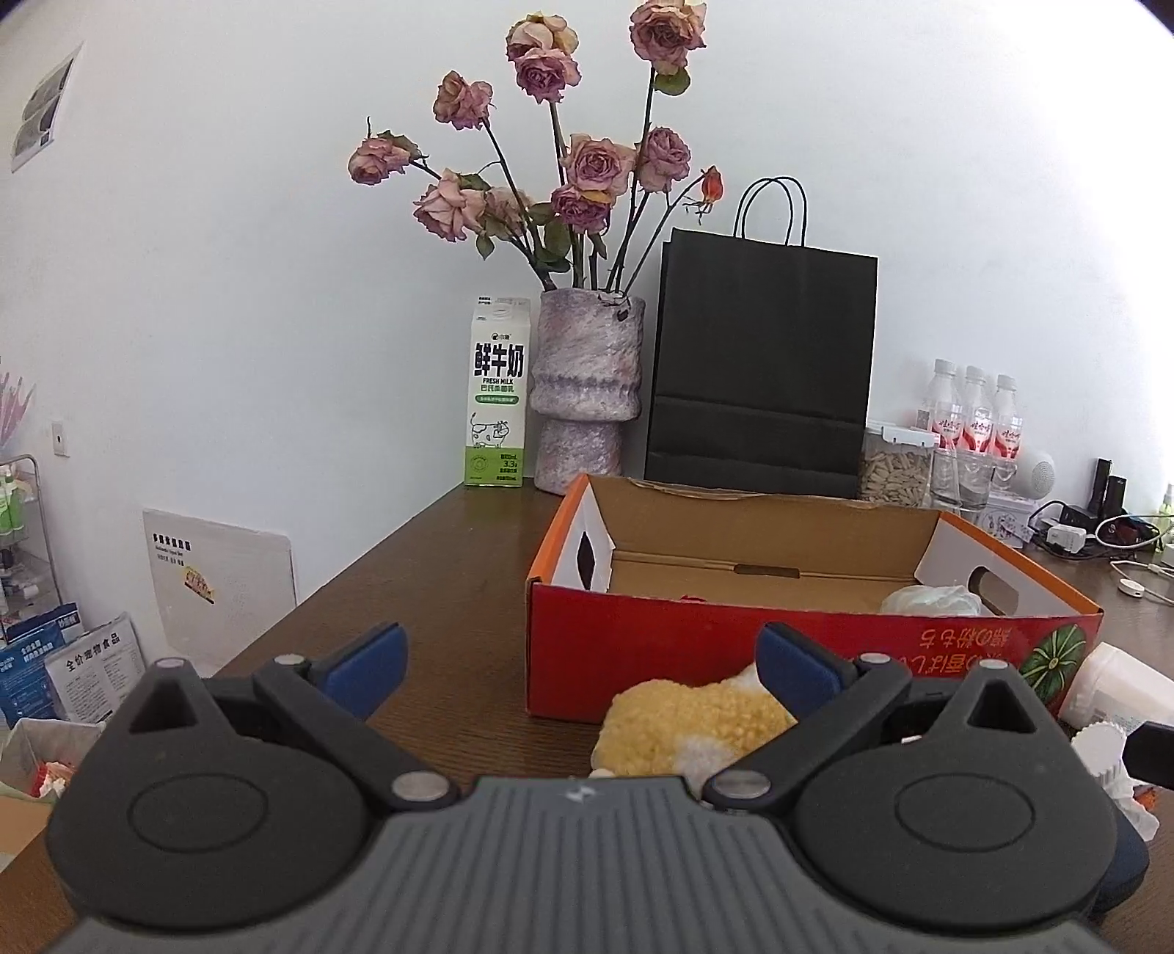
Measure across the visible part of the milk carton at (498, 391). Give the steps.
Physical size ≈ 6.9 cm
Edge pixels: (468, 390), (525, 393)
Apparent size = √((525 − 468)² + (393 − 390)²) = 57 px
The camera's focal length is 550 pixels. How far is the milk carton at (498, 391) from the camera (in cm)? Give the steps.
Distance from the camera = focal length × physical size / apparent size = 550 × 6.9 / 57 = 66.6 cm
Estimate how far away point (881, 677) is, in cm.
8.6
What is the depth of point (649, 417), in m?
0.672
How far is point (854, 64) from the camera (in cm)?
56.3
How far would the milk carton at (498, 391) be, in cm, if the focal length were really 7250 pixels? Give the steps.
Distance from the camera = focal length × physical size / apparent size = 7250 × 6.9 / 57 = 877.6 cm
